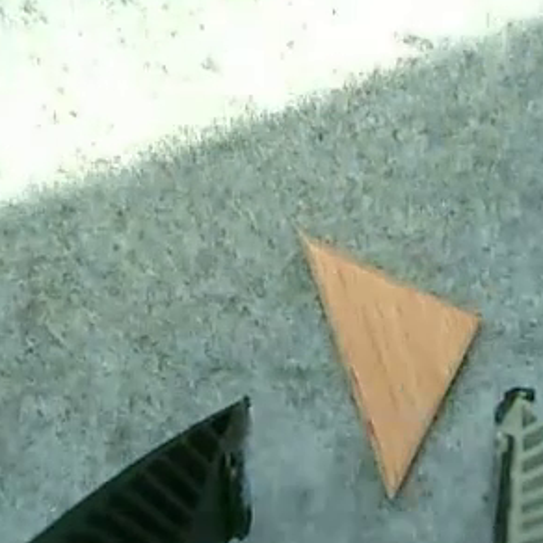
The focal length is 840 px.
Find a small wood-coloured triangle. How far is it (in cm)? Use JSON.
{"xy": [391, 344], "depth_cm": 15.3}
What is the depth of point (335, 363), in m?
0.159
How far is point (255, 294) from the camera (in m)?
0.161
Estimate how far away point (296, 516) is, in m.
0.160
